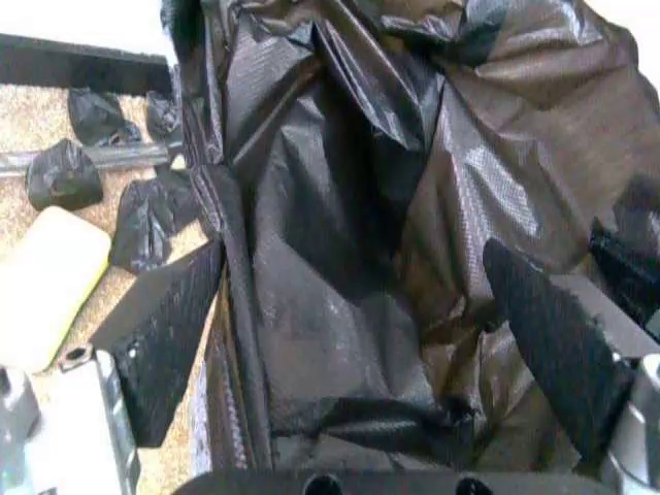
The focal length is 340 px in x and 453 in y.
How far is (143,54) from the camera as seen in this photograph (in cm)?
39.5

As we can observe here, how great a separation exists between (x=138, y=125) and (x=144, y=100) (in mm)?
30

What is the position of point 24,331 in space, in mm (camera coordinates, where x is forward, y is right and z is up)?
(298, -274, -54)

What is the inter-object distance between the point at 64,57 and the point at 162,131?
0.113 meters

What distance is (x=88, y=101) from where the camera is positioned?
406 mm

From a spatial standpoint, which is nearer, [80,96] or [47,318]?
[47,318]

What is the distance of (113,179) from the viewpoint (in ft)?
1.273

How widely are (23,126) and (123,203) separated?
0.133 meters

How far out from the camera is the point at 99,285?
35.0cm

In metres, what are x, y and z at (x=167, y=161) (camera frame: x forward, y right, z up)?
(0.416, -0.200, 0.084)

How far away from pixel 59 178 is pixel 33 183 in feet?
0.067

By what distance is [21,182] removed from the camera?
356mm

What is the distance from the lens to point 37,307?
307 mm

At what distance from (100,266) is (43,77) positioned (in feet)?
0.650

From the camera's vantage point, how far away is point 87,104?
40.5cm

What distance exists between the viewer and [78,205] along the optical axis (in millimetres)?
361

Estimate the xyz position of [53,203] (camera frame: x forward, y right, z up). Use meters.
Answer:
(0.341, -0.284, 0.037)

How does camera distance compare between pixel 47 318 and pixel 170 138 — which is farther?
pixel 170 138

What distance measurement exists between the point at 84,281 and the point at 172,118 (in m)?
0.189

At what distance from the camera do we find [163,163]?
0.413 meters
